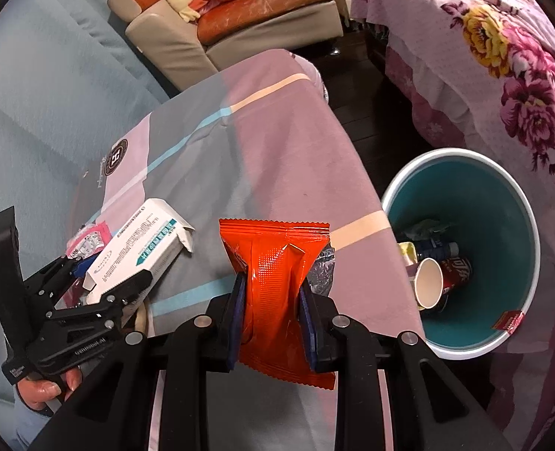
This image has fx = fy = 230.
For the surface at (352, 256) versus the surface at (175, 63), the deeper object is the surface at (175, 63).
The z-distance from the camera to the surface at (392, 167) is 70.8 cm.
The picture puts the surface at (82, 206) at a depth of 37.6 cm.
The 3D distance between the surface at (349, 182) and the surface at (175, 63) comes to 107.5 cm.
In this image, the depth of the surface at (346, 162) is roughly 19.3 cm.
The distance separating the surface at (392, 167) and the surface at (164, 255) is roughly 75.6 cm.
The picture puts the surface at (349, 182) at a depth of 18.6 cm.
